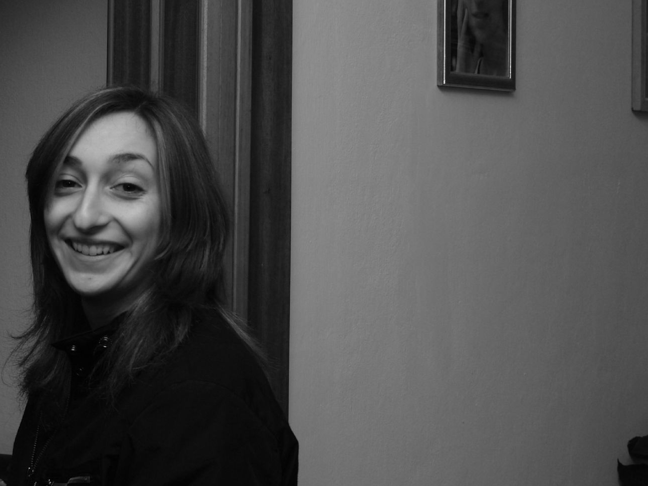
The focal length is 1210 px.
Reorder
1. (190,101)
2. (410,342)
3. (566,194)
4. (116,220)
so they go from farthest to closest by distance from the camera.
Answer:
1. (566,194)
2. (410,342)
3. (190,101)
4. (116,220)

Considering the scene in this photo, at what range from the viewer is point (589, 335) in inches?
133

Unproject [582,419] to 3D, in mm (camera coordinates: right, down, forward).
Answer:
(714, 487, 3357)

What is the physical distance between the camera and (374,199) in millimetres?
2576

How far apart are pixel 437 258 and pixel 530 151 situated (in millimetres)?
491

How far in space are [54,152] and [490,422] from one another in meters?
1.80

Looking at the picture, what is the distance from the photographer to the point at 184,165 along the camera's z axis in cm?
143

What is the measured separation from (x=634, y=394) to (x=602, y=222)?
1.82 ft

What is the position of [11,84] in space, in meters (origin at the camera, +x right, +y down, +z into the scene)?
(-0.84, -0.43, 3.26)

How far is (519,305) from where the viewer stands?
3.08 m

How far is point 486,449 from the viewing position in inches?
117

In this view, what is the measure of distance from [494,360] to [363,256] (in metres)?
0.61

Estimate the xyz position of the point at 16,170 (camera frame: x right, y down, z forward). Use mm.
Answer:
(-828, -194, 3254)

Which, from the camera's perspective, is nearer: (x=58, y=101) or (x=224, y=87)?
(x=224, y=87)

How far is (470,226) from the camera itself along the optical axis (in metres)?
2.89

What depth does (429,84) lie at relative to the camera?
8.99ft

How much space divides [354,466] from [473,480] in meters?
0.49

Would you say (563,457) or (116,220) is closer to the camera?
(116,220)

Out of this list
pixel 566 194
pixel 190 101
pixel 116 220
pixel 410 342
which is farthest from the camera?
pixel 566 194

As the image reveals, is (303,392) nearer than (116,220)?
No

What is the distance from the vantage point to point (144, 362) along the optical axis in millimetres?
1323

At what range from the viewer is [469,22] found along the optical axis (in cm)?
282

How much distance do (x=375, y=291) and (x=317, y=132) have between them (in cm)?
39
